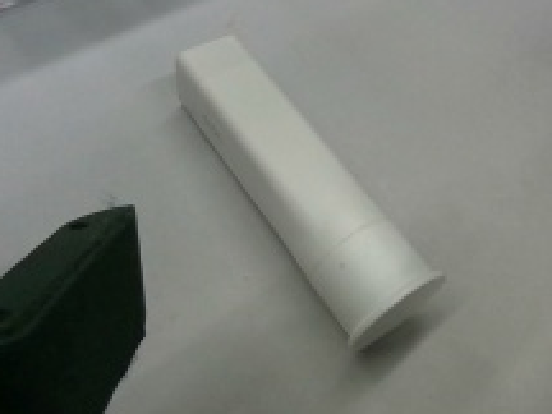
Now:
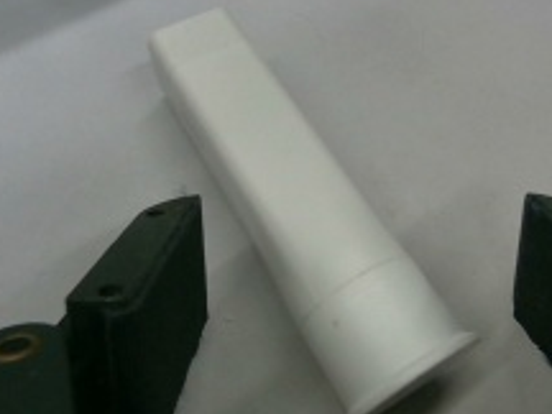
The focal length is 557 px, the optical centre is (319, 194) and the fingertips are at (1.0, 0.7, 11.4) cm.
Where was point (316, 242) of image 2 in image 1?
[323, 208]
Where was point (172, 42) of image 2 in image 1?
[196, 60]
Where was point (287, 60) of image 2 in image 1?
[283, 76]
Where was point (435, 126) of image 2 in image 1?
[399, 131]
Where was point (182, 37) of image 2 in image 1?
[204, 56]
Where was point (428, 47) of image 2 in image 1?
[391, 70]
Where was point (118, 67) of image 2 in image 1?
[139, 81]
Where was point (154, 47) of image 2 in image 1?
[181, 64]
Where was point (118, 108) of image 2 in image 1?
[143, 114]
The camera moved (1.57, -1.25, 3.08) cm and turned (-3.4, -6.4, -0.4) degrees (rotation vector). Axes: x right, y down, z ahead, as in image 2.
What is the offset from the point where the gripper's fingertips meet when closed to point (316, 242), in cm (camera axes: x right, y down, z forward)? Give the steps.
In image 1: (323, 208)
Lens distortion: small
With the camera's turn undone = (323, 208) rotated by (3.4, 6.4, 0.4) degrees = (386, 175)
Disparity in x = 386 - 316 = 70 px
Pixels from centre = 386 - 319 = 67 px
Depth = (focal length * move right - pixels from centre * move ahead) / disparity = (557 * 1.57 - 67 * 3.08) / 70 = (874.49 - 206.36) / 70 = 668.13 / 70 = 9.5 cm
Right of the camera = (x - centre x) * depth / focal length = (316 - 319) * 9.5 / 557 = -0.1 cm
Down from the camera = (y - centre y) * depth / focal length = (242 - 194) * 9.5 / 557 = 0.8 cm
From the fingertips = (right, down, depth) - fingertips = (-0.1, 0.8, 9.5) - (1.0, 0.7, 11.4) = (-1.1, 0.1, -1.9) cm
Between the fingers? yes
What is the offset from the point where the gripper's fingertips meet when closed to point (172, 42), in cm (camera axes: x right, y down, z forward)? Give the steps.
In image 1: (196, 60)
Lens distortion: small
With the camera's turn undone = (196, 60) rotated by (3.4, 6.4, 0.4) degrees = (260, 27)
Disparity in x = 260 - 172 = 88 px
Pixels from centre = 260 - 319 = -59 px
Depth = (focal length * move right - pixels from centre * move ahead) / disparity = (557 * 1.57 - (-59) * 3.08) / 88 = (874.49 - (-181.72)) / 88 = 1056.21 / 88 = 12.0 cm
Right of the camera = (x - centre x) * depth / focal length = (172 - 319) * 12.0 / 557 = -3.2 cm
Down from the camera = (y - centre y) * depth / focal length = (42 - 194) * 12.0 / 557 = -3.3 cm
From the fingertips = (right, down, depth) - fingertips = (-3.2, -3.3, 12.0) - (1.0, 0.7, 11.4) = (-4.2, -4.0, 0.6) cm
Between the fingers? no
